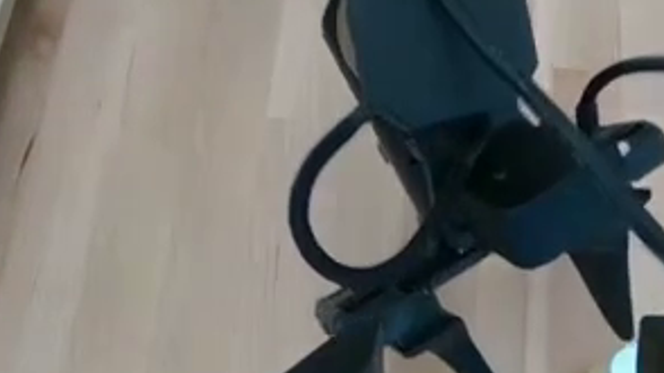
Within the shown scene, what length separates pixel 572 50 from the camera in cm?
49.9

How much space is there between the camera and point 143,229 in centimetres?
47.3

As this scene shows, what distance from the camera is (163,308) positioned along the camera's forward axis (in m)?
0.45

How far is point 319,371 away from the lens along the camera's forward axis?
0.283 feet

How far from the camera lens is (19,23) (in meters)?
0.53

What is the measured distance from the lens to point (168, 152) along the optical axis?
49.0 cm

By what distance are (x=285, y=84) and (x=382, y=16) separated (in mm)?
269

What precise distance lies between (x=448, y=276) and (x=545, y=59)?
0.786 ft

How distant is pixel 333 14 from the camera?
1.024 feet

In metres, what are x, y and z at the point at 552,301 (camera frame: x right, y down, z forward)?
(0.137, 0.071, 0.437)

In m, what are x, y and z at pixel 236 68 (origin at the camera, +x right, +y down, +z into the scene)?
(-0.061, -0.077, 0.510)

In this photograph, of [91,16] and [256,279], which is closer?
[256,279]

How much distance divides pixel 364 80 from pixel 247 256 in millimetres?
240

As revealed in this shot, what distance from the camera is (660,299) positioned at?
431 mm

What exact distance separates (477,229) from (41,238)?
30.1 centimetres

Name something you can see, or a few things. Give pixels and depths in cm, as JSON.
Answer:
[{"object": "pale bench", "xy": [152, 213], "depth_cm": 47.6}]

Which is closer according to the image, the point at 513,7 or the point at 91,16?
the point at 513,7

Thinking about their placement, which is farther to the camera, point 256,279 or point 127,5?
point 127,5
